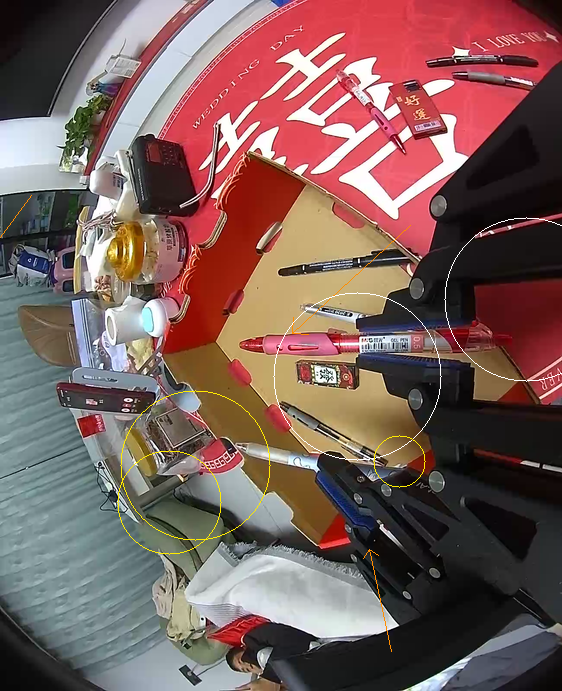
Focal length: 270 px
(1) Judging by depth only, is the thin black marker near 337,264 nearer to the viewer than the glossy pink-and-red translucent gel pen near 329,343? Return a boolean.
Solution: false
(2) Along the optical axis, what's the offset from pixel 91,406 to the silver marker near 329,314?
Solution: approx. -7.5 cm
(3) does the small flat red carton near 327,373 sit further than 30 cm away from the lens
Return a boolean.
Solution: false
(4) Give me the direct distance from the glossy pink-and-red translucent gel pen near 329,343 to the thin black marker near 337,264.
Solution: approx. 12.8 cm
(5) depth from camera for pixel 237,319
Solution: approx. 32.7 cm
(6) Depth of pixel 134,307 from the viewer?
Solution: approx. 37.7 cm
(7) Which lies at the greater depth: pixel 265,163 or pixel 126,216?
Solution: pixel 126,216
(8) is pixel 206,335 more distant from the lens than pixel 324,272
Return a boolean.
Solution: true
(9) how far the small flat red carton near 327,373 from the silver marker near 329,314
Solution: approx. 5.8 cm
